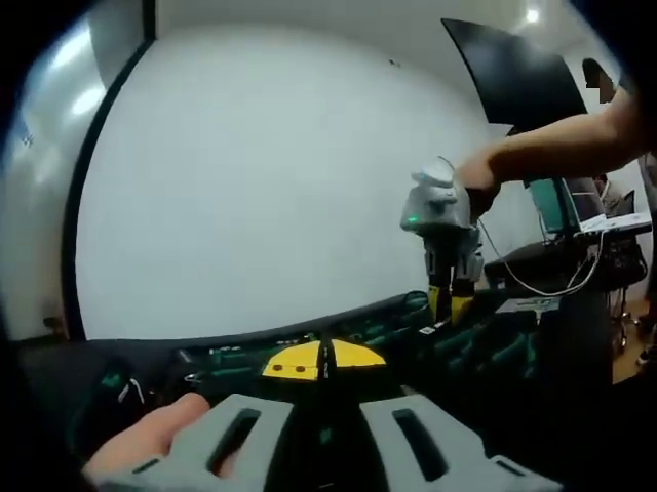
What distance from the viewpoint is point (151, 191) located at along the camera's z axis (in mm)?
480

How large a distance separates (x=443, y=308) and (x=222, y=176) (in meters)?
0.67

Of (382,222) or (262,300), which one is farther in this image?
(382,222)

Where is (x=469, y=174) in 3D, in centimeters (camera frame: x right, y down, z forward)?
(17.1, -9.0, 22.5)

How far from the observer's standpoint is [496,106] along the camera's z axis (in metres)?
0.34

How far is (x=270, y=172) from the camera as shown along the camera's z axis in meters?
0.66

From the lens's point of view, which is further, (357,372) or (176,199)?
(176,199)

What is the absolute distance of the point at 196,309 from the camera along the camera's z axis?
0.50 metres

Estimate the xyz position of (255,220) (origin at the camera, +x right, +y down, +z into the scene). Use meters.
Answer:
(-0.234, -0.075, 0.613)

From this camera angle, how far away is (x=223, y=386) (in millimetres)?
165

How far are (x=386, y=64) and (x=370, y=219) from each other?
115.5 cm

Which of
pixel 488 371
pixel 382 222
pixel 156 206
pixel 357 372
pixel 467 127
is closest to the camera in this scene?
pixel 357 372

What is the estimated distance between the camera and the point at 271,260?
616 mm

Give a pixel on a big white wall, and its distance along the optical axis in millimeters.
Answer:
(267, 174), 650 millimeters

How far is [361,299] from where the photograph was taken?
717mm

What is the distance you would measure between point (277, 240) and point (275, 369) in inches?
22.63

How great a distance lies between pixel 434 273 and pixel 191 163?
2.359 feet

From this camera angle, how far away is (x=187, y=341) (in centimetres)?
41.2
